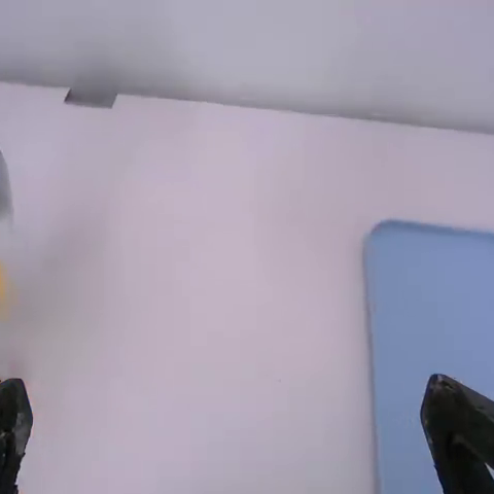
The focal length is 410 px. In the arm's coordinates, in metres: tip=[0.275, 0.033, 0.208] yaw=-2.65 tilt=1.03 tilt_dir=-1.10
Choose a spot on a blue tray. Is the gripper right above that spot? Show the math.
Blue tray: pixel (460, 301)
Spot straight below the gripper: (217, 477)
Error right in the picture ~ 0.235 m
Error up in the picture ~ 0.148 m
Picture right, in the arm's axes = (cos(yaw), sin(yaw)) = (cos(-2.65), sin(-2.65)) = (-0.882, -0.472)
Picture up, in the arm's axes = (-sin(yaw), cos(yaw)) = (0.472, -0.882)
Move = error right * picture right + error up * picture up = 0.235 * (-0.882, -0.472) + 0.148 * (0.472, -0.882) = (-0.137, -0.241) m
Goal = tip + move = (0.275, 0.033) + (-0.137, -0.241) = (0.138, -0.208) m
Length of the move = sqrt((-0.137)**2 + (-0.241)**2) = 0.277 m
Lined up (within 0.02 m)? 0.277 >= 0.02, so no
